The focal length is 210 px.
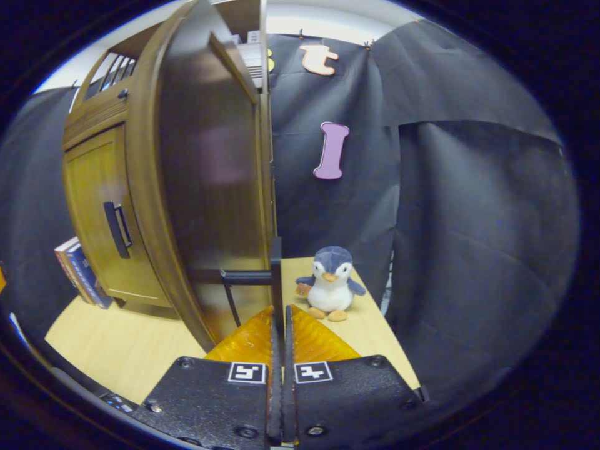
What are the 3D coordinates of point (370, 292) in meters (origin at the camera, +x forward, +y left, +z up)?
(1.056, -0.419, -0.435)

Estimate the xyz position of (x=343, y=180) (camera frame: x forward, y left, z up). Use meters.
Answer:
(0.885, -0.201, 0.231)

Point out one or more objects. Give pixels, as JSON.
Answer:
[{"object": "toy penguin", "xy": [329, 284]}]

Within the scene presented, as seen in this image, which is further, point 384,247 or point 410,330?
point 384,247

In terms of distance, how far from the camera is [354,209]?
93.4 cm

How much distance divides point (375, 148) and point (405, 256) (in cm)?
57.8

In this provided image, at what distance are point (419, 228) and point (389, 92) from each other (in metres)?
0.726

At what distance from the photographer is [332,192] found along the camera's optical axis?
2.967ft

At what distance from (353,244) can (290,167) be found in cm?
52.3

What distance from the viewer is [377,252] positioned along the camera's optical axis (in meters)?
0.981

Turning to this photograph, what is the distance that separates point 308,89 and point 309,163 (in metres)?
0.431

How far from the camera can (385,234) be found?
93.8cm

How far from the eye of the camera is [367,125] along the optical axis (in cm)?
80.4

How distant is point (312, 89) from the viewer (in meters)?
0.750

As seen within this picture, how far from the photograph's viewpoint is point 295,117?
0.786 m

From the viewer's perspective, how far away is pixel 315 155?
84.1cm
